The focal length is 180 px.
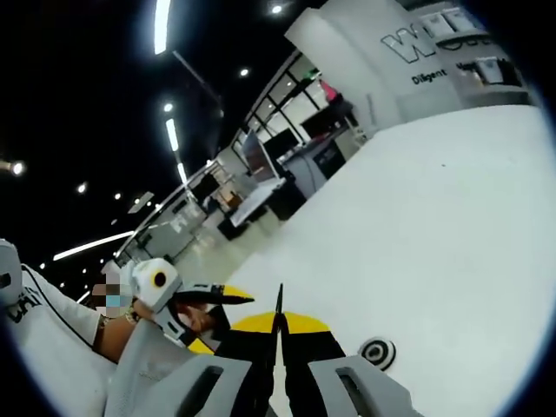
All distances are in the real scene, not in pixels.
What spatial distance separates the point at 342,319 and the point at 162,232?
5615 millimetres

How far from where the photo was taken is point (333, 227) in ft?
1.435

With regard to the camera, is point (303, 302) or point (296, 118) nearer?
point (303, 302)

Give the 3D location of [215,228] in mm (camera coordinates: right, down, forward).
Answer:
(-1411, 170, 3790)

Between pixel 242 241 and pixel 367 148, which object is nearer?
pixel 367 148

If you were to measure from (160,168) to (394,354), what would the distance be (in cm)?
482.7

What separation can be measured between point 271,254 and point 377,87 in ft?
7.446

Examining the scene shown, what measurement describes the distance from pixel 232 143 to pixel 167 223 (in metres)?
3.062

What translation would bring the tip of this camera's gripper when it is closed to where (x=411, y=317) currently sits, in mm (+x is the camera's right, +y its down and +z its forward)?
(152, 53, 30)

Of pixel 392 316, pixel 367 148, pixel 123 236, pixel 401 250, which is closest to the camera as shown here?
pixel 392 316

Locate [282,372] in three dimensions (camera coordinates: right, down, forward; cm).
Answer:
(0.3, 21.4, 19.5)

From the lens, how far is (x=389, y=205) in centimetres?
35.3

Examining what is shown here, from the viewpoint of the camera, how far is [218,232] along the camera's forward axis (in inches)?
151.33

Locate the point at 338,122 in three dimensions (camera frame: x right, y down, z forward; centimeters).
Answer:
(81.2, -137.5, 221.5)

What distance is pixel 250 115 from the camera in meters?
4.246

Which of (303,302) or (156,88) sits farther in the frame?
(156,88)

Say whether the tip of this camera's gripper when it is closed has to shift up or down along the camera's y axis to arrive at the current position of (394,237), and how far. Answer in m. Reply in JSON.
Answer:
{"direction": "up", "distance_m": 0.033}

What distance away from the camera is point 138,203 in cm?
359.2

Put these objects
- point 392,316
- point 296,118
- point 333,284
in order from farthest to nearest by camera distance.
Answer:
point 296,118 > point 333,284 > point 392,316

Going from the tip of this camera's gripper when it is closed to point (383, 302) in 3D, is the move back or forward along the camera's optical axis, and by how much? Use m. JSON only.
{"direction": "forward", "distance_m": 0.075}

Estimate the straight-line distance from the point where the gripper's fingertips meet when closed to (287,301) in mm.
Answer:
220

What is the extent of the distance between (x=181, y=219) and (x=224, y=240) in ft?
6.389

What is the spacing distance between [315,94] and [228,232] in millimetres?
3360

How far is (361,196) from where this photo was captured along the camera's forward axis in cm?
46.4

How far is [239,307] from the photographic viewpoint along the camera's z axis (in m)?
0.395

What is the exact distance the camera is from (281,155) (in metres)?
2.659

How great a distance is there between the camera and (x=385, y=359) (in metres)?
0.124
